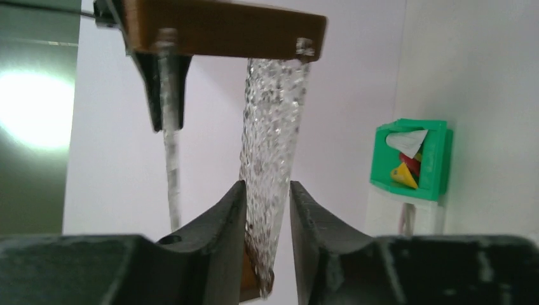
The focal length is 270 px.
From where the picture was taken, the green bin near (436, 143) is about 40.2 cm away.
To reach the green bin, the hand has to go right.
